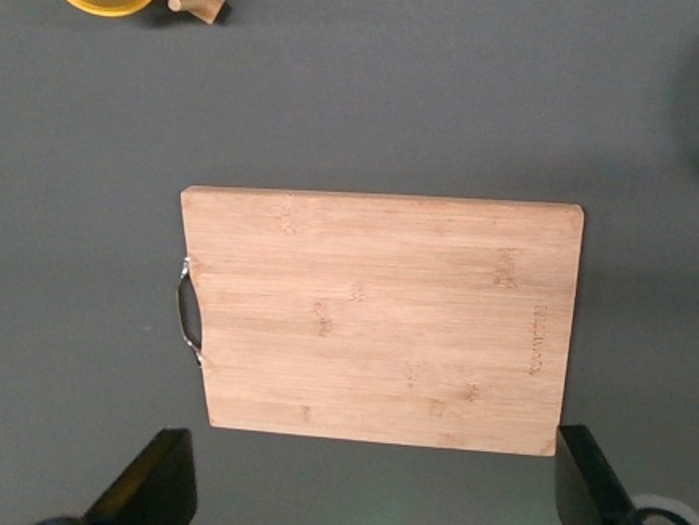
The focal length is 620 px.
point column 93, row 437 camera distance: 67.2 centimeters.
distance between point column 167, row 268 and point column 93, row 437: 22.2 centimeters.
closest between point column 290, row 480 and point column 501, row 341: Point column 501, row 341.
